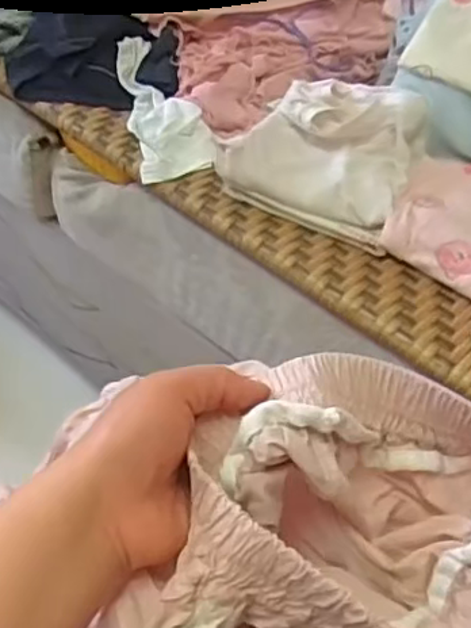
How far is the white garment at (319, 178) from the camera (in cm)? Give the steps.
Edges: (221, 143), (391, 211)
Physical span: about 15.8 cm
Span in pixels = sqrt((391 - 221)^2 + (211 - 143)^2) = 183 px
Focal length: about 770 px
Distance = focal length * physical span / span in pixels = 770 * 15.8 / 183 = 66.5 cm
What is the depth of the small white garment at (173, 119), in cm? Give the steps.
Edges: (139, 38), (176, 179)
Physical span: about 13.8 cm
Span in pixels = sqrt((176 - 139)^2 + (179 - 38)^2) = 146 px
Distance = focal length * physical span / span in pixels = 770 * 13.8 / 146 = 72.8 cm
